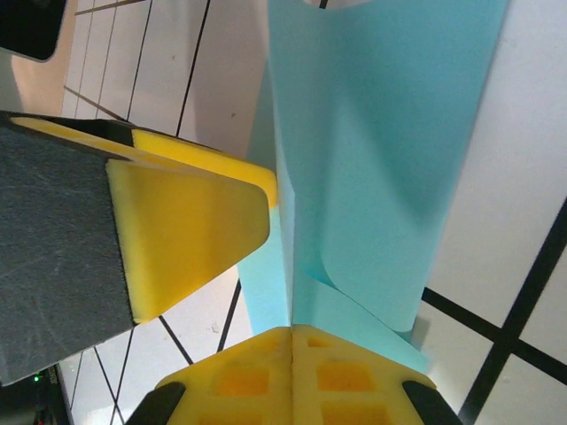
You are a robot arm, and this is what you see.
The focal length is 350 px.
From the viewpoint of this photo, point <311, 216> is 12.6 centimetres away.
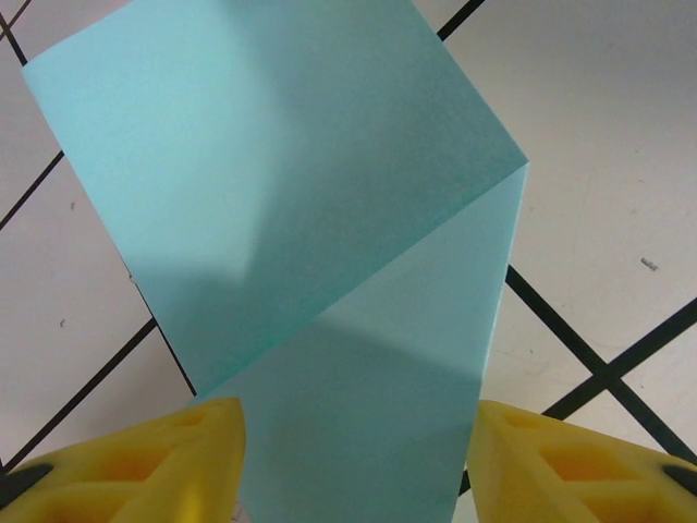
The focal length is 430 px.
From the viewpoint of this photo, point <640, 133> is 10.6 centimetres away.
